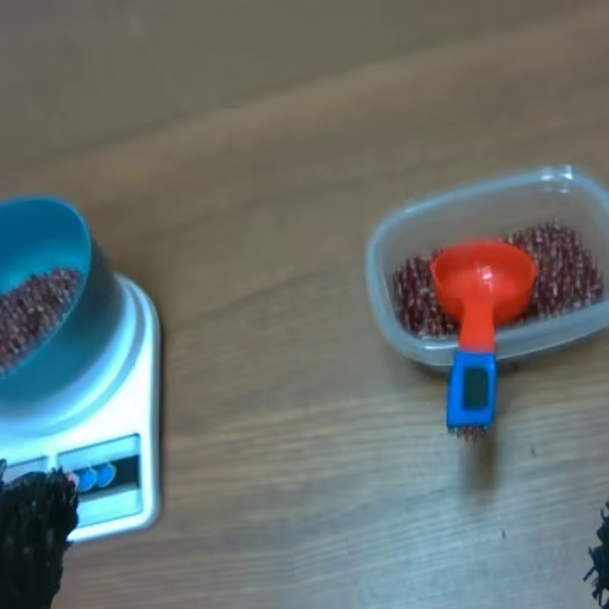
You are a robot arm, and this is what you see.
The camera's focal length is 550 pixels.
[request] Do you know how far the fingertips are from the blue bowl at column 27, row 237? Roughly is fine. Reply in plain English.
[reply] About 444 mm from the blue bowl at column 27, row 237.
[request] State the lateral offset of the red scoop at column 481, row 269 with respect to the gripper tips. Roughly is fine. Reply in plain English.
[reply] 89 mm to the right, approximately.
[request] how far left-right is the white scale at column 87, row 432 relative to the hand
Roughly is fine. Reply in plain English.
[reply] Approximately 189 mm to the left.
[request] What's the approach-axis offset to the red scoop at column 481, row 269 from the fingertips? Roughly is fine. Reply in plain English.
[reply] About 270 mm along the axis.
[request] How far should the end effector advance along its axis to be level with the white scale at column 87, row 432? Roughly is fine. Reply in plain English.
[reply] Approximately 250 mm.
